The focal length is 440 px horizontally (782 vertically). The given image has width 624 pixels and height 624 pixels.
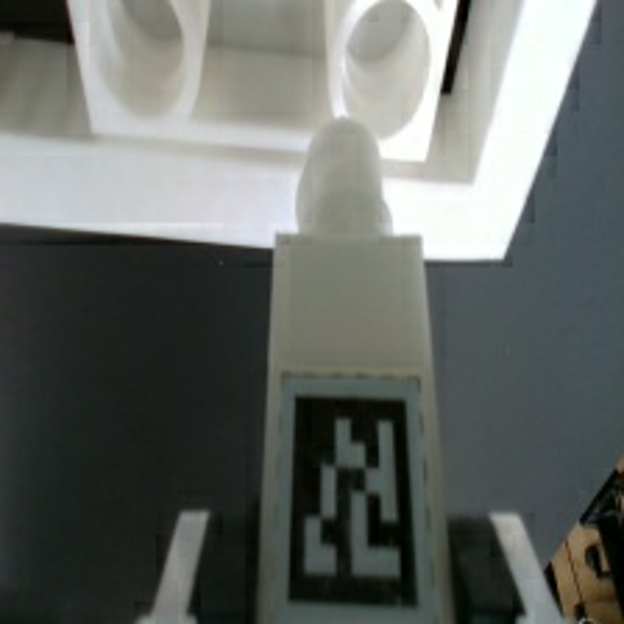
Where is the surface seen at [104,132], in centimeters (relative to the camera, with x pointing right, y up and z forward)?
(-6.2, 2.9, 12.9)

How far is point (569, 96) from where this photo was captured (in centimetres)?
16.7

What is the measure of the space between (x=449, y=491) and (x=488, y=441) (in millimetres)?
37

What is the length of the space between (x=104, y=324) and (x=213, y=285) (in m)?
0.054

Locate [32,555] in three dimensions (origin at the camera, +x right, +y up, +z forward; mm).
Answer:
(-195, -96, 302)

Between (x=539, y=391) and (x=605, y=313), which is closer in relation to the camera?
(x=605, y=313)

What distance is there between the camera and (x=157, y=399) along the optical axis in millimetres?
234

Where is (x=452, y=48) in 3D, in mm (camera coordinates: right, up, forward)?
(48, 51, 156)

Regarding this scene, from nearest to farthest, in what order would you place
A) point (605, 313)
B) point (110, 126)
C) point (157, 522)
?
1. point (110, 126)
2. point (605, 313)
3. point (157, 522)

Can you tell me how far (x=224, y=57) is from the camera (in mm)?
145

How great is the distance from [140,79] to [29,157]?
3.6 centimetres

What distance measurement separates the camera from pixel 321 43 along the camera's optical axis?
0.486ft

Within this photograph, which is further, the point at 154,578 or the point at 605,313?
the point at 154,578

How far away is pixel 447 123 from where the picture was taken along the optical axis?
0.157m

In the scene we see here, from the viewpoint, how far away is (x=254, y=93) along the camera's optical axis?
0.143 meters

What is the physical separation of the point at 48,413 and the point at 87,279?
69mm

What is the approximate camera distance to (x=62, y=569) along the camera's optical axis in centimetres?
31.3

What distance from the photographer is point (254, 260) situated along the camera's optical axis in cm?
19.6

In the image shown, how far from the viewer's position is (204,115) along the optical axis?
135 millimetres

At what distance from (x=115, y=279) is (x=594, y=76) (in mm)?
200

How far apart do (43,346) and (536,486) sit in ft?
0.971

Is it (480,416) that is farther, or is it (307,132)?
(480,416)

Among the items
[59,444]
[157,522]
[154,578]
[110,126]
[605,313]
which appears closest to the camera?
[110,126]
